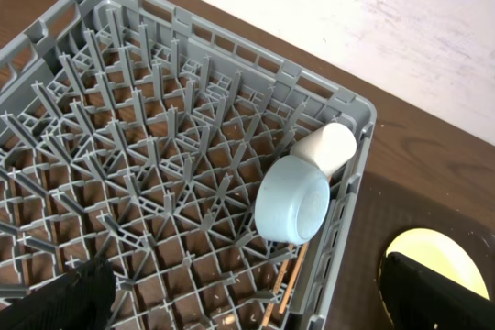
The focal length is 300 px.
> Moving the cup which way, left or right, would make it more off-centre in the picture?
Right
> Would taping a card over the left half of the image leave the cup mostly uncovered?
Yes
